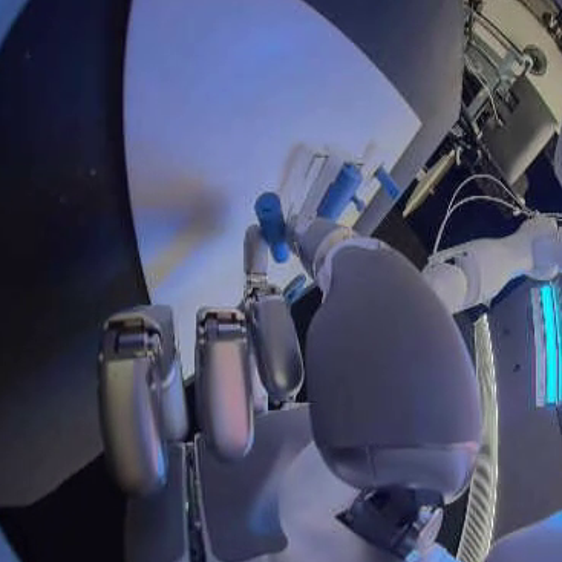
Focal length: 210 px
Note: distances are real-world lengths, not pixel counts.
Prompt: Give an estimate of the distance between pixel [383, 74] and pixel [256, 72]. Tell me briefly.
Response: Around 11.5 centimeters.

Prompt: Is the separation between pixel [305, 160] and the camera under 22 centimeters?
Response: Yes

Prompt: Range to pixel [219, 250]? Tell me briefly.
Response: 15.3 centimeters.

